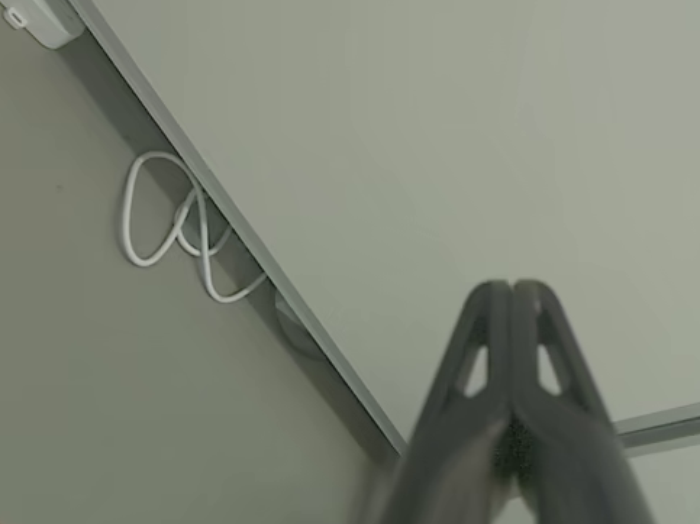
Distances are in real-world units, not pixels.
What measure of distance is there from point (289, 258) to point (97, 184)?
0.666 feet

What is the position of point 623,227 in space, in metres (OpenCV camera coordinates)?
(0.287, -0.037, 0.707)

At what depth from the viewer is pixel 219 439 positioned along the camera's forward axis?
2.657 feet

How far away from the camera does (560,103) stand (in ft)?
2.144

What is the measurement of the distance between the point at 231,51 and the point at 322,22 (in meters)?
0.097

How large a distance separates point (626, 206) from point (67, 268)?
53.7 cm

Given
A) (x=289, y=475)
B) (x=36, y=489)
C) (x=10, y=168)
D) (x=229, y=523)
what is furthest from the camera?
(x=289, y=475)

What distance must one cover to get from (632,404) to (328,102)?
0.516m

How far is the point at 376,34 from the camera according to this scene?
668mm

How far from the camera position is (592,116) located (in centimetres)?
65.1

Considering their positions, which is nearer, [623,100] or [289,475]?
[623,100]

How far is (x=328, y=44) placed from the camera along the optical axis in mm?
687

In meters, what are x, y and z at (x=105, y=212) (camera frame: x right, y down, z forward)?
(-0.234, -0.050, 0.777)

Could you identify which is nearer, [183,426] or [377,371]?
[183,426]

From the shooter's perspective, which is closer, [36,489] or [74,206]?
[36,489]

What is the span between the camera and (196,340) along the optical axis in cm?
83.0

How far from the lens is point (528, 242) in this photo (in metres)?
0.748

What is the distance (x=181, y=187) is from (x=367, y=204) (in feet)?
0.765

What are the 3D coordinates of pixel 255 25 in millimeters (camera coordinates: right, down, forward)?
(-83, -222, 696)

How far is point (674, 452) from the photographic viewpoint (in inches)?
34.19

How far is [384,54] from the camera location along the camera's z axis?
0.675 metres

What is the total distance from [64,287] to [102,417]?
12.2cm

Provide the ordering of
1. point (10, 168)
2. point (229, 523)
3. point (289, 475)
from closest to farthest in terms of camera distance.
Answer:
point (10, 168)
point (229, 523)
point (289, 475)
